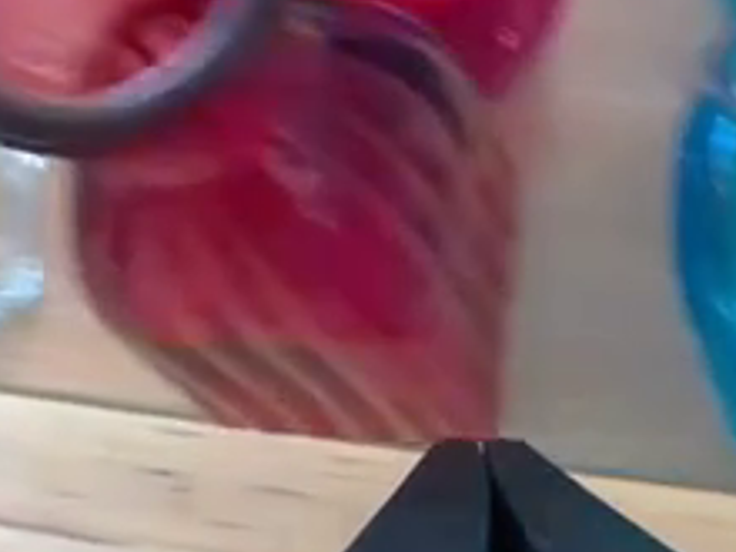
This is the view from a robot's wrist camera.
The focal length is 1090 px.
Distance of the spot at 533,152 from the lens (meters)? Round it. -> 0.20 m
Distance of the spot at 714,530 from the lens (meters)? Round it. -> 0.31 m
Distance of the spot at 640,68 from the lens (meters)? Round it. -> 0.20 m
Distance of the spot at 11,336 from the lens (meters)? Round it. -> 0.21 m
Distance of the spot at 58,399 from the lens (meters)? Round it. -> 0.22 m
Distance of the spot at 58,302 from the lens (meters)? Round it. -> 0.21 m
